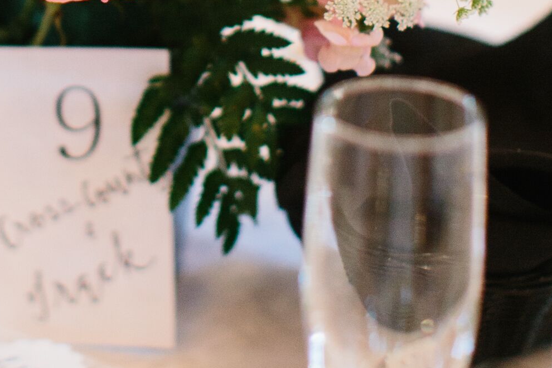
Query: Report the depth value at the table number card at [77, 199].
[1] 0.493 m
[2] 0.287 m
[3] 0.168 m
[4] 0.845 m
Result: [4] 0.845 m
